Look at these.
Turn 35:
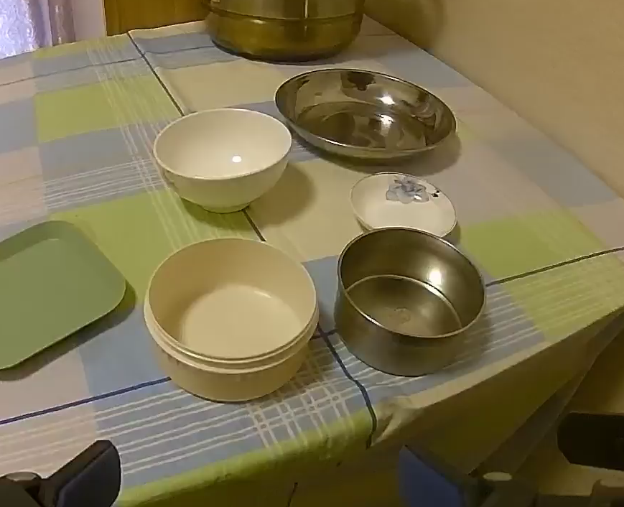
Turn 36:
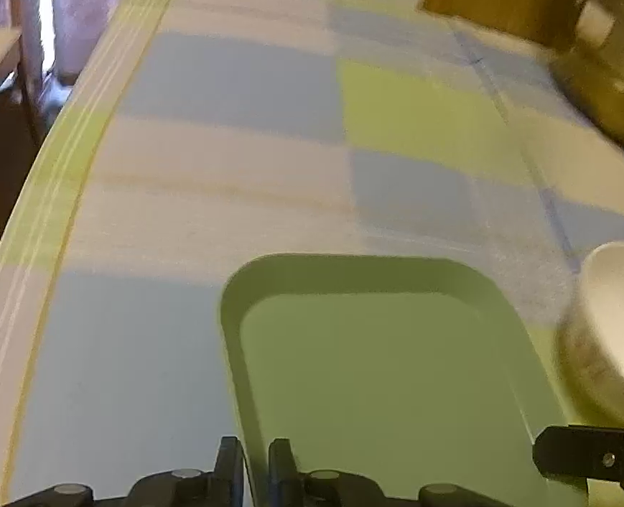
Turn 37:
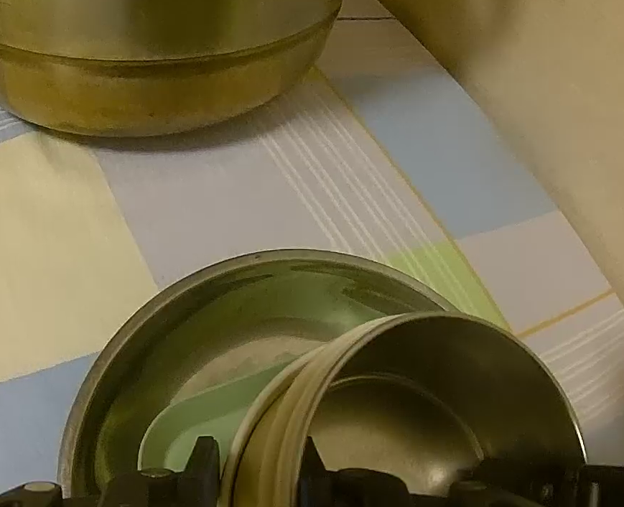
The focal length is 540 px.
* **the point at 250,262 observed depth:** 23.7 centimetres
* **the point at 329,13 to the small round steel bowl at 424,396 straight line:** 21.5 centimetres
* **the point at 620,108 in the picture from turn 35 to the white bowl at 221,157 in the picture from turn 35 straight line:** 50.0 centimetres
